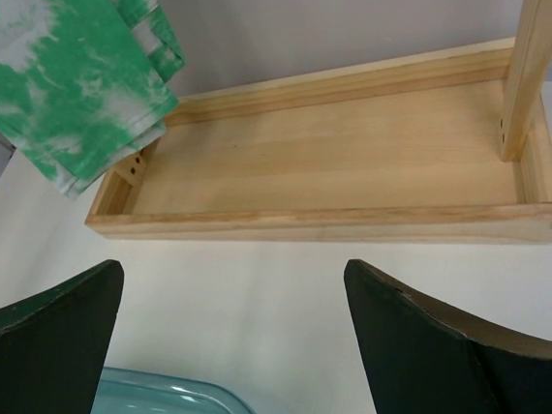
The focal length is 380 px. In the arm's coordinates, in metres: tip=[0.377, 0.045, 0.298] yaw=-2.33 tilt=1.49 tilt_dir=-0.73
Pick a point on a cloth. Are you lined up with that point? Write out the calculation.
Cloth: at (66, 64)
Where the gripper would land if lowered straight down: (347, 391)
Error right in the picture ≈ -0.179 m
Error up in the picture ≈ 0.254 m
Picture right, in the arm's axes = (cos(yaw), sin(yaw)) = (cos(-2.33), sin(-2.33)) = (-0.688, -0.725)
Picture up, in the arm's axes = (-sin(yaw), cos(yaw)) = (0.725, -0.688)
Move = error right × picture right + error up × picture up = -0.179 × (-0.688, -0.725) + 0.254 × (0.725, -0.688) = (0.307, -0.045) m
Goal = tip + move = (0.377, 0.045) + (0.307, -0.045) = (0.684, 0.000) m
Length of the move = √(0.307² + (-0.045)²) = 0.310 m
Lined up (within 0.02 m)? 0.310 ≥ 0.02, so no
